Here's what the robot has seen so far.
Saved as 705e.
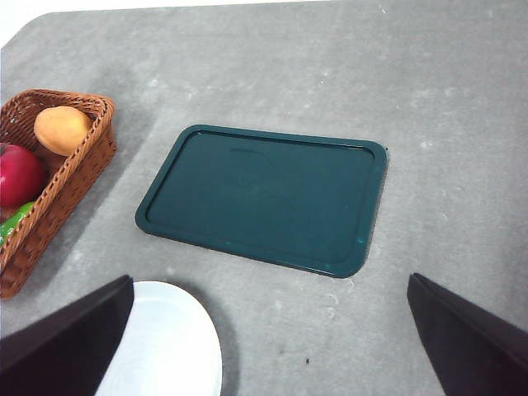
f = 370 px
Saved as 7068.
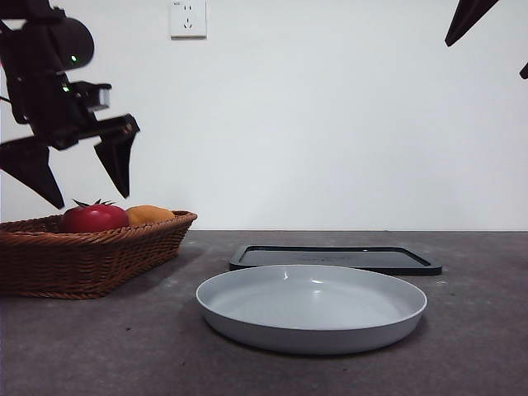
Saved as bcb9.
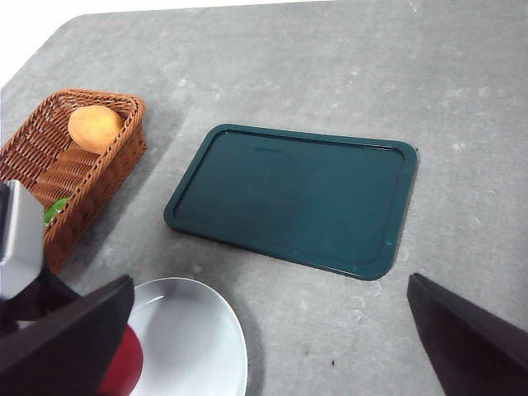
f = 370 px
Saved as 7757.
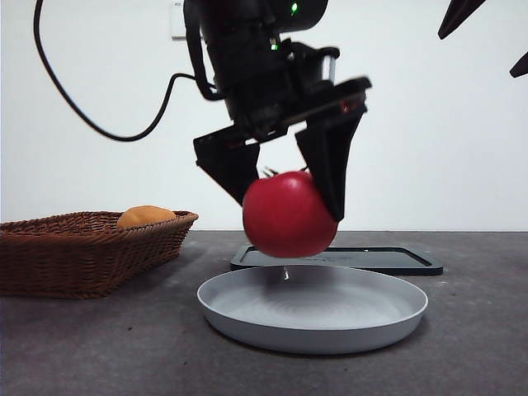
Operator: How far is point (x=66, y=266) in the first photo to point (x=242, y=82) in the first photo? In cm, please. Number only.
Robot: 33.3
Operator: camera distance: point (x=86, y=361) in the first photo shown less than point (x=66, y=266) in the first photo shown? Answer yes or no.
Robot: Yes.
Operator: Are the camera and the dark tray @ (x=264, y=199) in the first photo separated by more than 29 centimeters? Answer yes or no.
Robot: Yes.
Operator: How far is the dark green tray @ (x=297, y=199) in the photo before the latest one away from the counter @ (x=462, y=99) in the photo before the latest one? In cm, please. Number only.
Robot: 22.5
